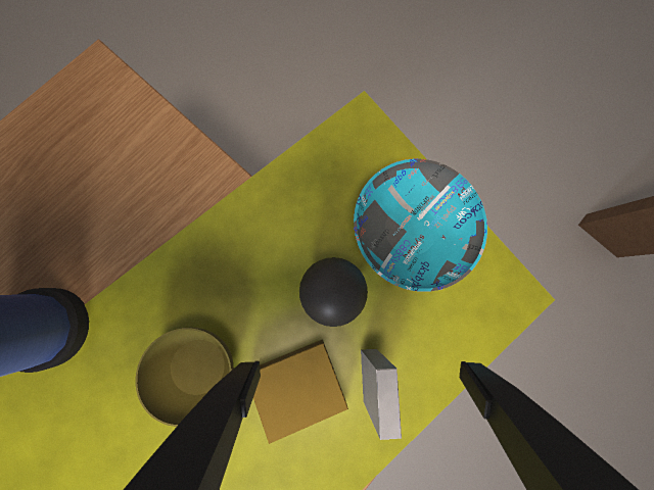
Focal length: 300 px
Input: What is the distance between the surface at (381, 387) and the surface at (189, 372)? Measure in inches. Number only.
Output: 9
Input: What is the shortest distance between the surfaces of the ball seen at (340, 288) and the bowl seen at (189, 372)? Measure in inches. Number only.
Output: 4
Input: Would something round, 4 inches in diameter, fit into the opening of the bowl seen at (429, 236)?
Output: yes
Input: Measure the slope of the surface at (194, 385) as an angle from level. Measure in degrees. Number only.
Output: 0
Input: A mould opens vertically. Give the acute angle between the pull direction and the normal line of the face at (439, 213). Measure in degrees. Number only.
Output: 28
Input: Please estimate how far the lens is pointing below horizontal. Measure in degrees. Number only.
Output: 81
